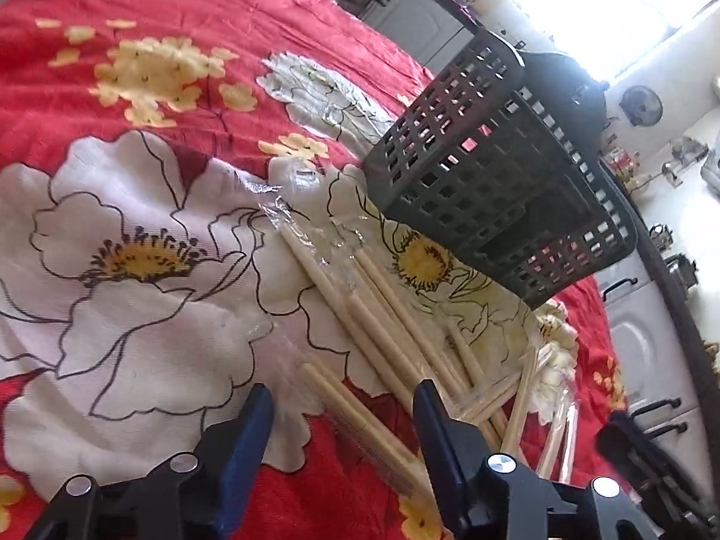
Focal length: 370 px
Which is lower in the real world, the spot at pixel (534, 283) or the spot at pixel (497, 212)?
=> The spot at pixel (534, 283)
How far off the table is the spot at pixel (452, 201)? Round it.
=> About 4 centimetres
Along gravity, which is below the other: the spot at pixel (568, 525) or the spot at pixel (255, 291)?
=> The spot at pixel (255, 291)
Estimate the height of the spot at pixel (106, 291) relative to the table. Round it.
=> About 0 centimetres
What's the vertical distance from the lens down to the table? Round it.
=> About 11 centimetres
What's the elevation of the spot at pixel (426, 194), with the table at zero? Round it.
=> About 3 centimetres
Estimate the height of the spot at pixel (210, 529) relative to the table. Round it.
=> About 3 centimetres
